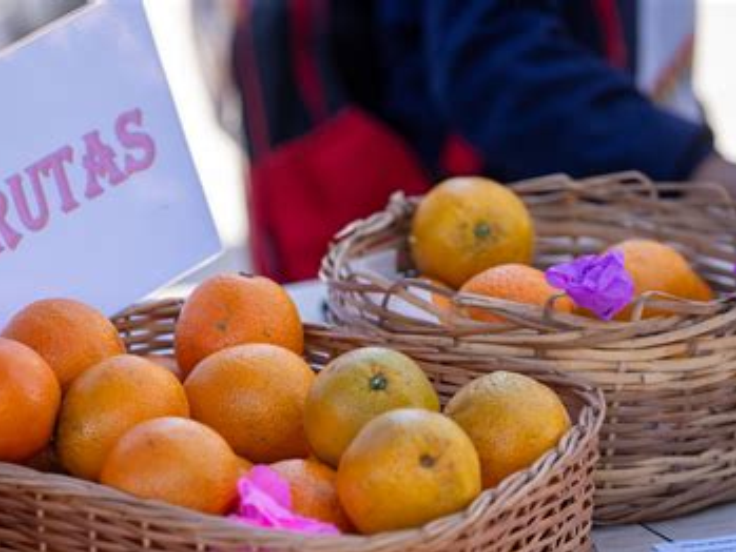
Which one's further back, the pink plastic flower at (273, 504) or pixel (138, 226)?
My answer is pixel (138, 226).
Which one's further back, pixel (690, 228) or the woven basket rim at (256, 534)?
My answer is pixel (690, 228).
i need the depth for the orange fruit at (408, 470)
Somewhere near 1080 mm.
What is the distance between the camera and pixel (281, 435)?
About 1212 mm from the camera.
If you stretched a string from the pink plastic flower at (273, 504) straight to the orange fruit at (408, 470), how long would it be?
Roughly 72 mm.
